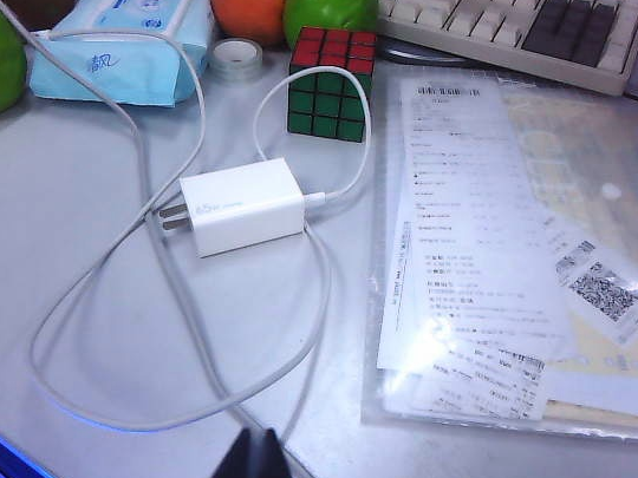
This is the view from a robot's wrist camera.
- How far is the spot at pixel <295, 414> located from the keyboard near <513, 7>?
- 0.393 metres.
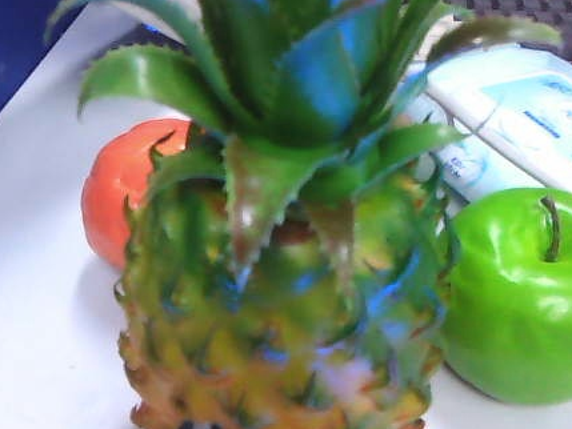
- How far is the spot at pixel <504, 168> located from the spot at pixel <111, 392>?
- 0.219 metres.
